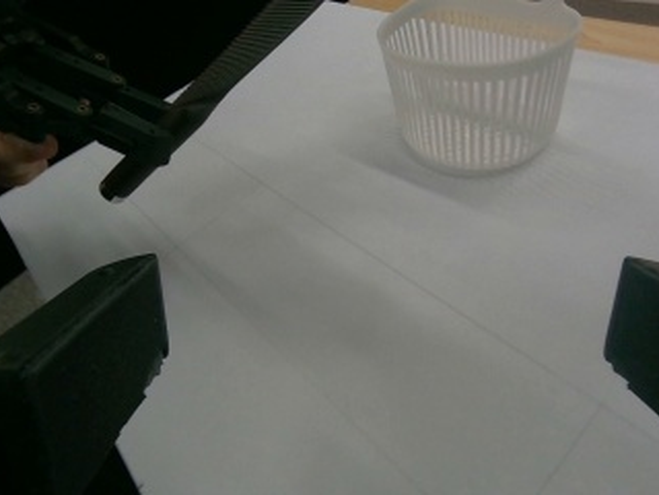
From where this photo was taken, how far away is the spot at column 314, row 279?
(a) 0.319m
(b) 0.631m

(a) 0.319m

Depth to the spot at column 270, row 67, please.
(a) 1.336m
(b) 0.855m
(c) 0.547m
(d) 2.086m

(c) 0.547m

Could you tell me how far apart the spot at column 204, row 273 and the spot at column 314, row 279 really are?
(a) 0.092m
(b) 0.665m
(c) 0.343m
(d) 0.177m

(a) 0.092m

